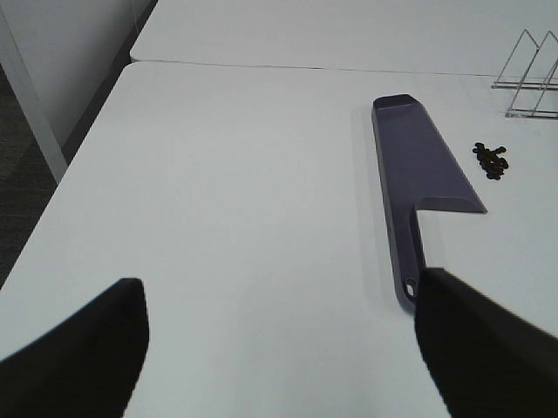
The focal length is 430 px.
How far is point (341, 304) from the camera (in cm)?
41.8
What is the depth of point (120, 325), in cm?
10.0
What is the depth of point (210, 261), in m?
0.45
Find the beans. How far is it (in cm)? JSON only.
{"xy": [492, 160], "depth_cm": 56.3}
